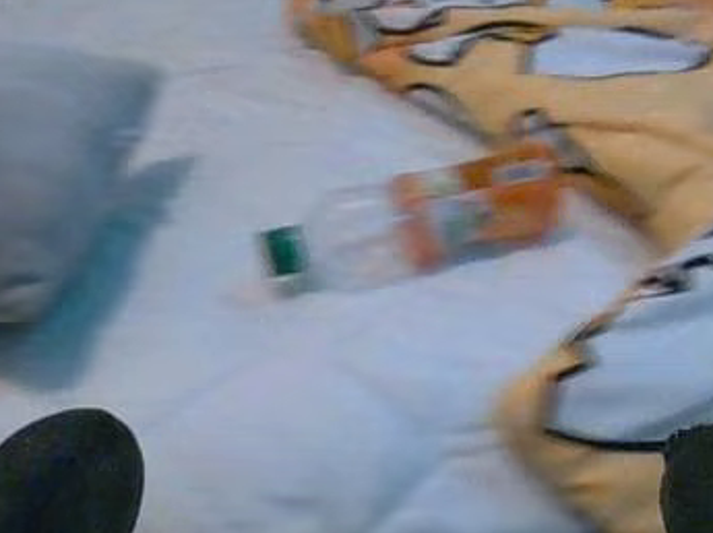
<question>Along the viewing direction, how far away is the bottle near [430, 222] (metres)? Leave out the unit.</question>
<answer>0.474</answer>
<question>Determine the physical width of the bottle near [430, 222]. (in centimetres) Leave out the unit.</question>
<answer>5.6</answer>
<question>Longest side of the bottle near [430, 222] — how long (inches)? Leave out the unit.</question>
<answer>6.8</answer>
